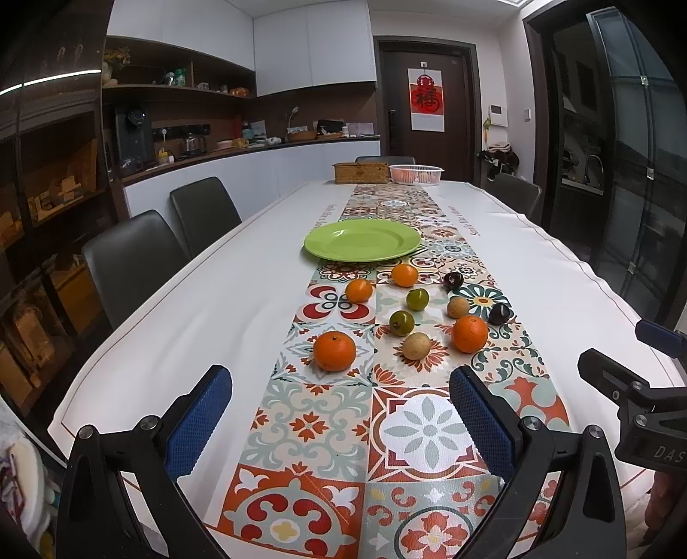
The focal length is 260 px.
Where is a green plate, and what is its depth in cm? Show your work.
Position in the image: (351, 239)
Opposite edges: (304, 240), (420, 240)
Size in pixels = 420 − 304 = 116 px
Actual size ≈ 21.7 cm
Depth = focal length × actual size ÷ size in pixels = 260 × 21.7 ÷ 116 = 48.6 cm
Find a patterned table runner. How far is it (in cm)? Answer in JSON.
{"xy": [363, 461], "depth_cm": 16.7}
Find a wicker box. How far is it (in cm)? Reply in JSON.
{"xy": [349, 173], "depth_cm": 115.6}
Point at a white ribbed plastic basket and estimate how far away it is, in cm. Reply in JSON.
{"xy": [411, 175], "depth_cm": 109.2}
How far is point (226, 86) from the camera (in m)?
1.618
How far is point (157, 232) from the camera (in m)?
0.762
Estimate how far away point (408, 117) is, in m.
2.078
